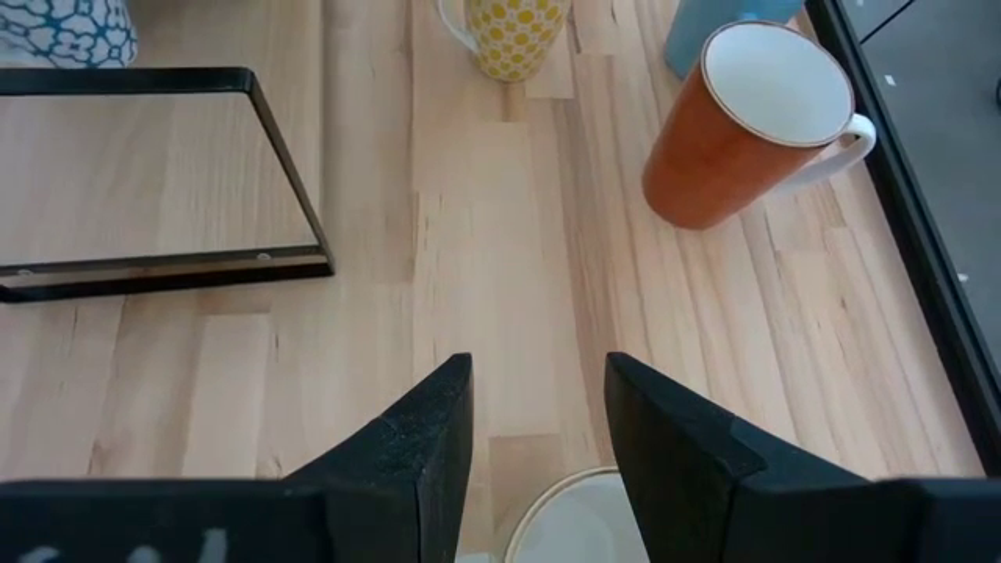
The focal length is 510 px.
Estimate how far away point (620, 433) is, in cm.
9.6
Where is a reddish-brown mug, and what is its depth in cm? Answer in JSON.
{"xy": [762, 110], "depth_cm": 28.9}
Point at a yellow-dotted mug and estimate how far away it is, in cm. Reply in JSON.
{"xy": [509, 33], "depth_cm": 36.4}
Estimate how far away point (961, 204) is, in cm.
154.0
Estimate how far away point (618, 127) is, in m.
0.421
